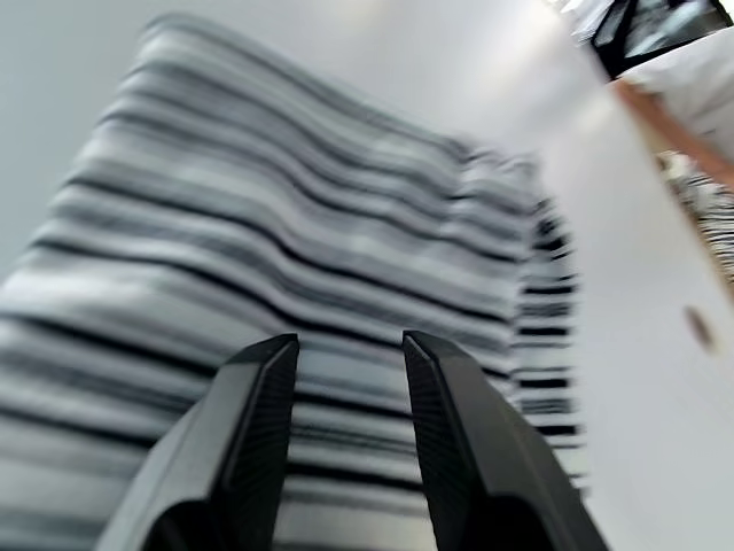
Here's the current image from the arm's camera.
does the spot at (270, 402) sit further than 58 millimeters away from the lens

yes

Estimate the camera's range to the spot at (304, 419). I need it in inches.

4 inches

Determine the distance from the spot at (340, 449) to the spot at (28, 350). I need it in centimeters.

8 centimeters

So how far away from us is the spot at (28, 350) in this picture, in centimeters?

8 centimeters

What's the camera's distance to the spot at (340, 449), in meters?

0.10 meters

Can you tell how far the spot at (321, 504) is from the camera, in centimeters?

9 centimeters

